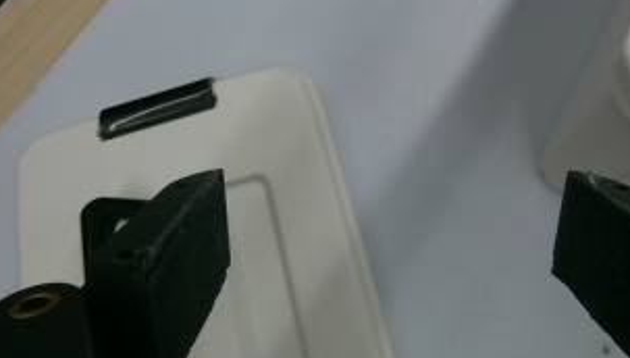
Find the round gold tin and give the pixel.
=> No round gold tin in view, so I can't say.
Is a black clip visible? (Y/N)
=> Y
Compute the depth of the lid at x=329, y=261 in camera coordinates. Tell me briefly.
=> Close to 22.9 cm.
depth from camera for pixel x=604, y=140
Tell me briefly.
=> Estimated at 17.6 cm.
